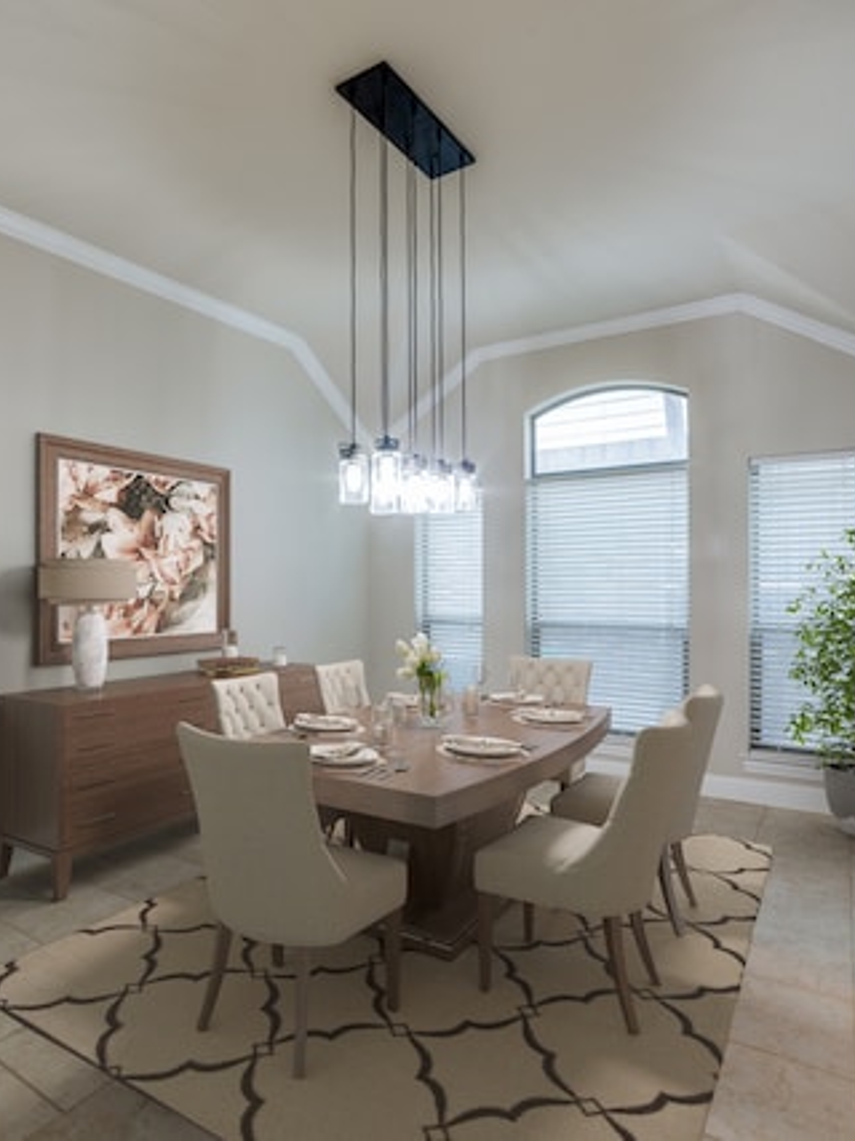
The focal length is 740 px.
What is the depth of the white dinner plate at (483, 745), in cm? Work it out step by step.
Edges: (441, 744), (525, 751)
Actual size ≈ 30.9 cm
Size in pixels = √((525 - 441)² + (751 - 744)²) = 84 px
Distance = focal length × actual size / size in pixels = 740 × 30.9 / 84 = 272.2 cm
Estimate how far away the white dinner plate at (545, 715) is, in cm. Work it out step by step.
Edges: (513, 715), (584, 717)
Actual size ≈ 32.0 cm
Size in pixels = √((584 - 513)² + (717 - 715)²) = 71 px
Distance = focal length × actual size / size in pixels = 740 × 32.0 / 71 = 333.5 cm
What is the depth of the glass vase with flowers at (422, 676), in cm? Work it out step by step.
Edges: (399, 639), (442, 713)
Actual size ≈ 36.7 cm
Size in pixels = √((442 - 399)² + (713 - 639)²) = 86 px
Distance = focal length × actual size / size in pixels = 740 × 36.7 / 86 = 315.8 cm
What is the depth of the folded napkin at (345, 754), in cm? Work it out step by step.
Edges: (309, 754), (379, 754)
Actual size ≈ 24.9 cm
Size in pixels = 379 - 309 = 70 px
Distance = focal length × actual size / size in pixels = 740 × 24.9 / 70 = 263.2 cm
